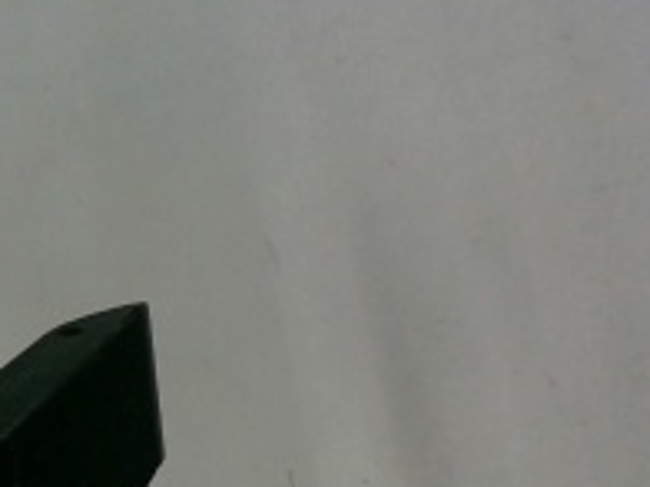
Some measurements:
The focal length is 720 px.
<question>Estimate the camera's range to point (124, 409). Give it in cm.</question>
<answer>9.0</answer>
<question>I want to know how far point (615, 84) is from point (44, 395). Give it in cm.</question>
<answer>16.1</answer>
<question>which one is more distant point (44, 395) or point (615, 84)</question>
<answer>point (615, 84)</answer>
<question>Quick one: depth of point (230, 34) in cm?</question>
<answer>19.5</answer>
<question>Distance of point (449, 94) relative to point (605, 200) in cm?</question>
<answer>4.9</answer>
